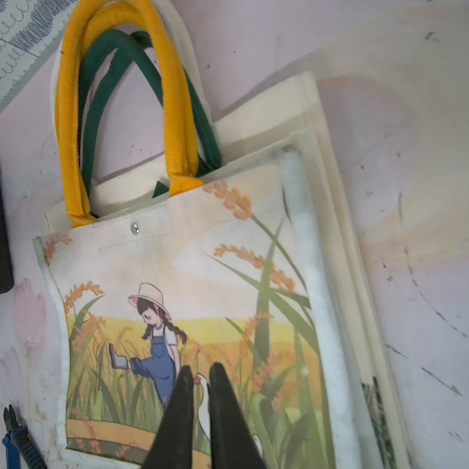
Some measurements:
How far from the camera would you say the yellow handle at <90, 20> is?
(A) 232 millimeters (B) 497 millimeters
A
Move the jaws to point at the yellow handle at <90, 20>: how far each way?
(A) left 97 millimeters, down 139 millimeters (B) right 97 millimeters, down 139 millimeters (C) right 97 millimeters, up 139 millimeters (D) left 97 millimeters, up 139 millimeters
D
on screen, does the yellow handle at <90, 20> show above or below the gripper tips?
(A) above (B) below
A
